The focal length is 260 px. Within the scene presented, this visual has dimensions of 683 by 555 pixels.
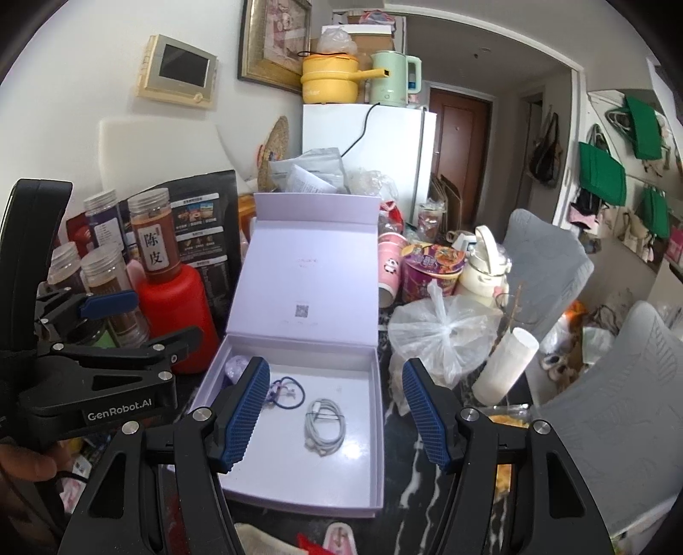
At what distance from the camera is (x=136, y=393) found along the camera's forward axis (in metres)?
0.087

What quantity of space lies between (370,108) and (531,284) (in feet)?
2.605

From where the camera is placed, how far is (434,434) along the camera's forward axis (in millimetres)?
75

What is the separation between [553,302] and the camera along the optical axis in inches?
17.76

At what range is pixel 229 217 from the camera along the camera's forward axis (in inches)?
15.18

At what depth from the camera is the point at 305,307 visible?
38.6cm

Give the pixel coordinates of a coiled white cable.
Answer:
(325,425)

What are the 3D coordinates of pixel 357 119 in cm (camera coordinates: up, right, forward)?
(63.4, 7.9, 81.9)

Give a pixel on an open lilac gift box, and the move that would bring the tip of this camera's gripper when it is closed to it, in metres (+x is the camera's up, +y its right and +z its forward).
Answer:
(376, 427), offset (-0.123, 0.047, 0.149)

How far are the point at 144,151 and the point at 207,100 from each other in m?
0.219

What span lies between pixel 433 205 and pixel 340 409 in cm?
65.1

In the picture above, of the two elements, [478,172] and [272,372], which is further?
[478,172]

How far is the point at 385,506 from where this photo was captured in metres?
0.221

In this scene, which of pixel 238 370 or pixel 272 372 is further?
pixel 272 372

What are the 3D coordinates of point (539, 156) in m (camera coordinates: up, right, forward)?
(1.061, 1.597, 1.389)

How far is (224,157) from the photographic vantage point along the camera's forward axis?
61.1cm

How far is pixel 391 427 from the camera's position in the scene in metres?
0.314

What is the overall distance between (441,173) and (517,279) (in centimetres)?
332.3

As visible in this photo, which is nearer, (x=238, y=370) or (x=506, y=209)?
(x=238, y=370)
